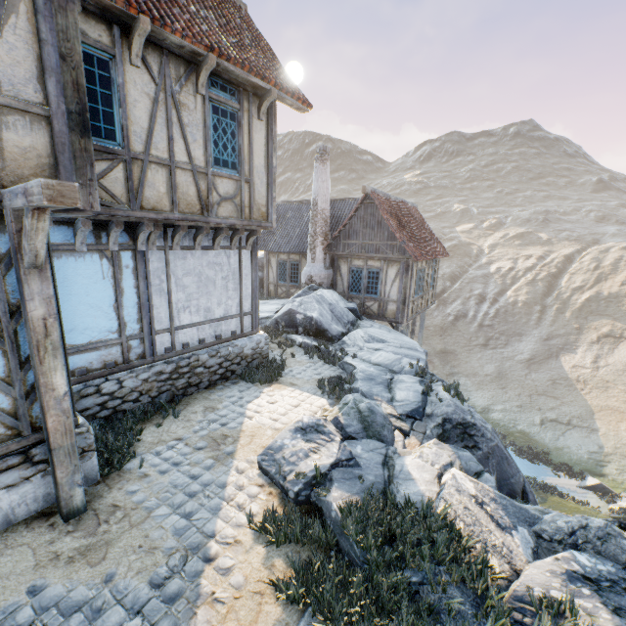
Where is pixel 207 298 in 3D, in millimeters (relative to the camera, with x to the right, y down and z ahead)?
(-2584, -349, 7691)

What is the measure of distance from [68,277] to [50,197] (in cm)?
357

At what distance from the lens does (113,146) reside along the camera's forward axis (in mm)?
5121

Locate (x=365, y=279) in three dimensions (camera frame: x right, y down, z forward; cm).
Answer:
(256, -165, 1530)

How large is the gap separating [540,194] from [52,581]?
94685 mm

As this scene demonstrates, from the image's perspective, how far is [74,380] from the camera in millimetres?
5691

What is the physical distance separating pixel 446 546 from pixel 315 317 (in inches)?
335

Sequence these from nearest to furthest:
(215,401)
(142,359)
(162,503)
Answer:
(162,503), (142,359), (215,401)

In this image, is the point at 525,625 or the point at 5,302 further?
the point at 5,302

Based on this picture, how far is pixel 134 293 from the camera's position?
6312 mm

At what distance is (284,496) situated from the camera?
15.3ft

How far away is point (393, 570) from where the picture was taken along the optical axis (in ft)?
10.9

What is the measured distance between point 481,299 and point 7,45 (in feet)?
141

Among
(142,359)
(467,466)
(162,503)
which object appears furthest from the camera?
(142,359)

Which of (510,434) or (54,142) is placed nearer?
(54,142)

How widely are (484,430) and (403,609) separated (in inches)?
172

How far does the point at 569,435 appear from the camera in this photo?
71.8ft

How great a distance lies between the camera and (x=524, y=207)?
66.5 metres

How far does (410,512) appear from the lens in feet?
13.0

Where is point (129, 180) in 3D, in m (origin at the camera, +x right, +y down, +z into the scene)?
(-3.14, -2.27, 5.35)

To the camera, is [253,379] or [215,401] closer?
[215,401]

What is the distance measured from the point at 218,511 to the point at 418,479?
2.92m

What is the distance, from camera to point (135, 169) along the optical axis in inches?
214
